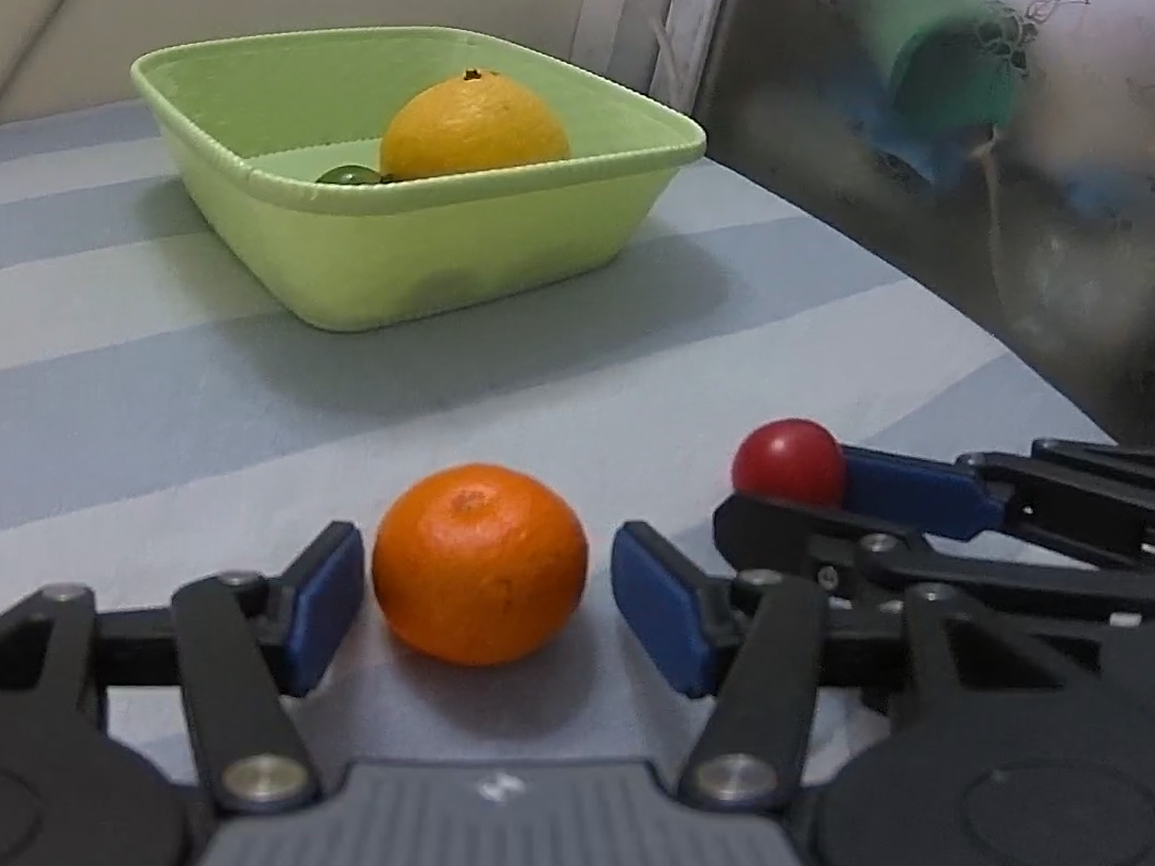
<question>How far off is the green basin at pixel (438, 252) from whoever took this picture?</question>
<answer>Around 0.220 m.</answer>
<question>Check whether the mandarin at pixel (481, 562) measures more than 0.02 m from side to side. Reply YES or NO.</question>
<answer>YES.</answer>
<question>Seen from the camera, which is farther off, the striped counter at pixel (75, 434) or the mandarin at pixel (481, 562)?</question>
<answer>The striped counter.</answer>
<question>Depth reading at the large yellow-orange citrus at pixel (475, 124)?</question>
<answer>Around 0.243 m.</answer>
<question>The mandarin at pixel (481, 562) to the large yellow-orange citrus at pixel (475, 124), how far?</question>
<answer>Around 0.154 m.</answer>
